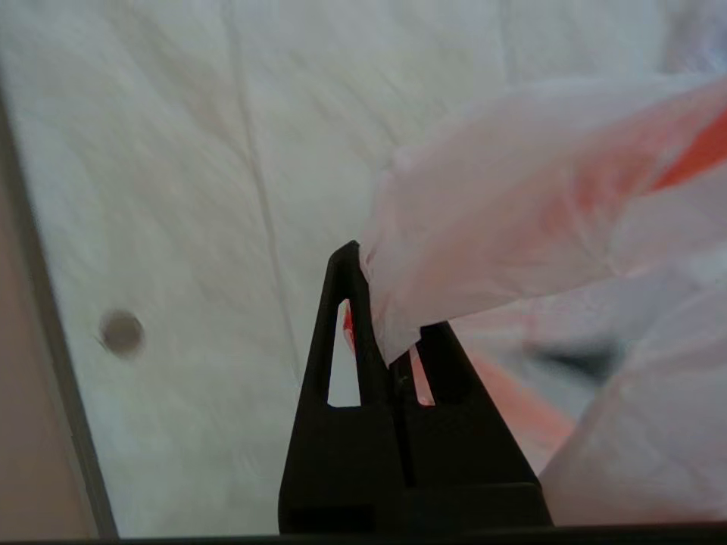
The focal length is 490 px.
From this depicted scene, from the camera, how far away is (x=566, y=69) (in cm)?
55.4

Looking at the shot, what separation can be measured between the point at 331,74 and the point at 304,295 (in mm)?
260

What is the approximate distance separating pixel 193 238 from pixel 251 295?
0.101 m

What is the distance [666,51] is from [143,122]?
585 mm

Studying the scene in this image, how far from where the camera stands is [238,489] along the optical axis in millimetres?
650

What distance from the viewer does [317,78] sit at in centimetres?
56.4

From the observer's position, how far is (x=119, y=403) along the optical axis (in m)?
0.642

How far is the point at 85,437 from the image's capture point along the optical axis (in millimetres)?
645

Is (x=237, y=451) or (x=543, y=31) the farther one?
(x=237, y=451)

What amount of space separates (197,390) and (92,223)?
0.826 feet

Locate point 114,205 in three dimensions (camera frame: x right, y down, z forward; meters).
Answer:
(-0.311, -0.084, 0.596)

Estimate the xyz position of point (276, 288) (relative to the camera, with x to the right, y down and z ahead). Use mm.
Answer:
(-109, 20, 608)

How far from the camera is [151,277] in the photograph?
61.1 centimetres

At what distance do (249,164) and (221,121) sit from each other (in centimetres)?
6.0

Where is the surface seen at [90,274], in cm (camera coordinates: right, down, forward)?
(-35.3, 0.2, 61.3)

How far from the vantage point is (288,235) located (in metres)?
0.596

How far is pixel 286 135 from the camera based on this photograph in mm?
576

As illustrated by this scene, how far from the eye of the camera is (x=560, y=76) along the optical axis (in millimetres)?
556

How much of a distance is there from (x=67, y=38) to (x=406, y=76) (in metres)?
0.404
